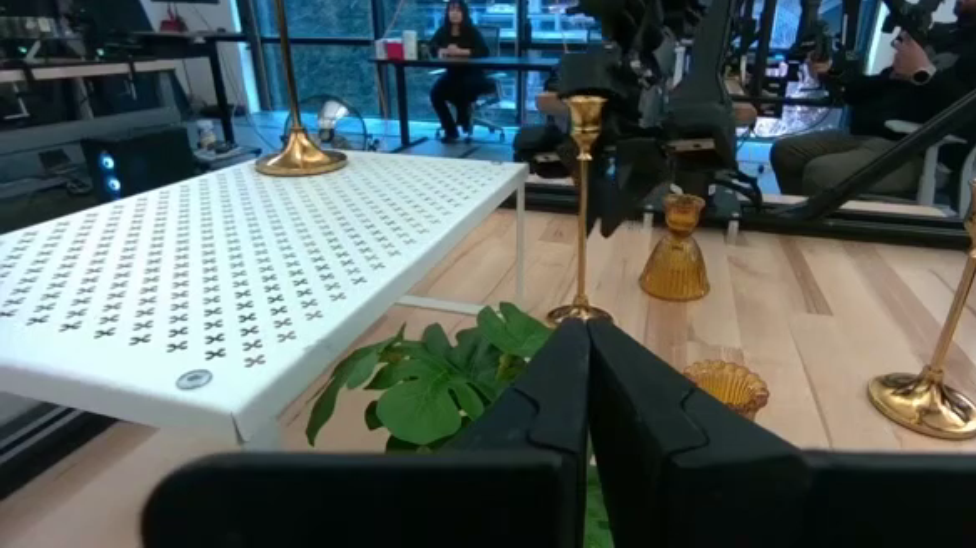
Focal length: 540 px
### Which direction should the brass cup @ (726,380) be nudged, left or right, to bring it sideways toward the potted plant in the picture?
Left

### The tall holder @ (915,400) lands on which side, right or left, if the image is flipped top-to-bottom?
Right

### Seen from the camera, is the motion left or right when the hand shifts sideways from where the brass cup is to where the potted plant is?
Left

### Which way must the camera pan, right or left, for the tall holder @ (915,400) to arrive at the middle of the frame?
Right

